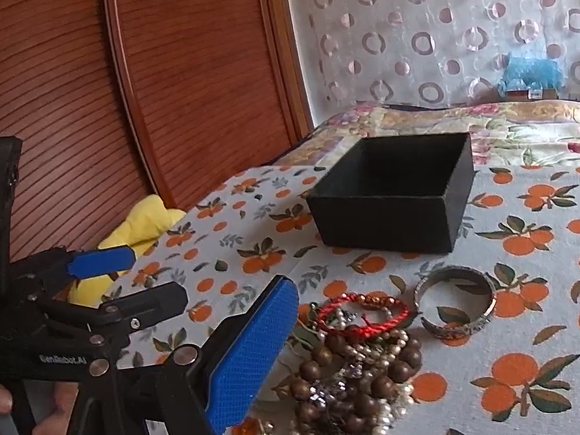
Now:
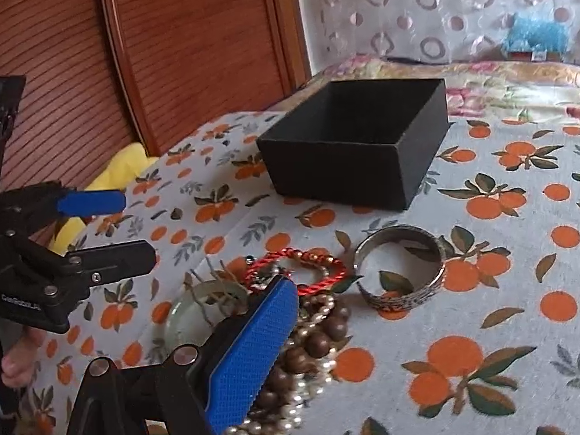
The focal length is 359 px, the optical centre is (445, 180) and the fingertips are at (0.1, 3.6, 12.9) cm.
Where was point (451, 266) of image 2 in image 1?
[499, 297]
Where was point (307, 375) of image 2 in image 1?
[390, 399]
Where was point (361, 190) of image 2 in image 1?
[408, 238]
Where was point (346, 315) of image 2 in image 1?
[417, 345]
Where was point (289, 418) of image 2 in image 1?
out of view
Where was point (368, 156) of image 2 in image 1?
[416, 208]
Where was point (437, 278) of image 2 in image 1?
[490, 308]
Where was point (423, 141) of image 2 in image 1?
[458, 191]
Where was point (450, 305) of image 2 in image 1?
[504, 328]
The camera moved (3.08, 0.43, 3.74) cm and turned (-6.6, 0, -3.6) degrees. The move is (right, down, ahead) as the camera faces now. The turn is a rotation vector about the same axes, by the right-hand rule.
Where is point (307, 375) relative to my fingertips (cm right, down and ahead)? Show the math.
Match in image 1: (390, 399)
Lens distortion: too large to triangulate
Depth ≈ 14.8 cm
Right of the camera ≈ -6.8 cm
Down from the camera ≈ 9.6 cm
Offset = (right, down, depth) − fingertips = (-6.8, 9.6, 14.8) − (0.1, 3.6, 12.9) = (-6.9, 6.0, 1.9) cm
Between the fingers? no
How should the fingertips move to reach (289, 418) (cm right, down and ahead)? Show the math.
Match in image 1: out of view, so can't triangulate
Depth ≈ 12.9 cm
Right of the camera ≈ -7.3 cm
Down from the camera ≈ 11.2 cm
Offset = (right, down, depth) − fingertips = (-7.3, 11.2, 12.9) − (0.1, 3.6, 12.9) = (-7.4, 7.6, 0.0) cm
Between the fingers? no
